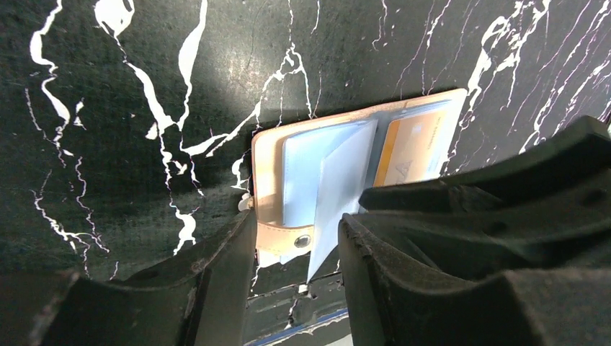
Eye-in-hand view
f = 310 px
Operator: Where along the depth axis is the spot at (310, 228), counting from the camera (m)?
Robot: approximately 0.200 metres
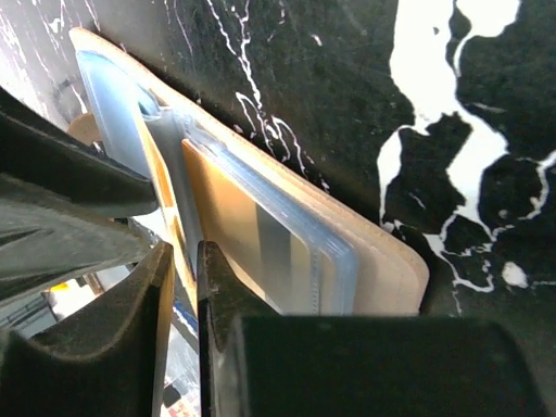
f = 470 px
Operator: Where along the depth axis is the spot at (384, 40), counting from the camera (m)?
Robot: approximately 0.075 metres
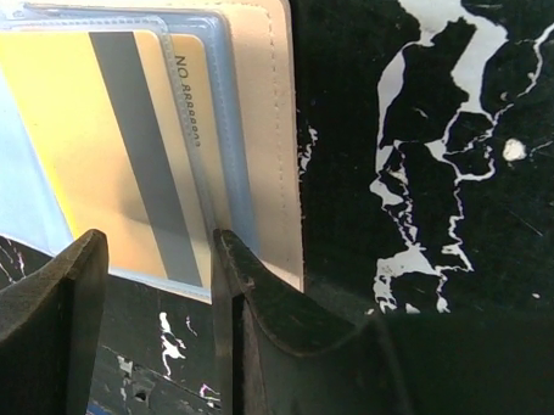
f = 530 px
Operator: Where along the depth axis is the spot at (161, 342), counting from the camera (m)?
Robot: approximately 0.212 metres
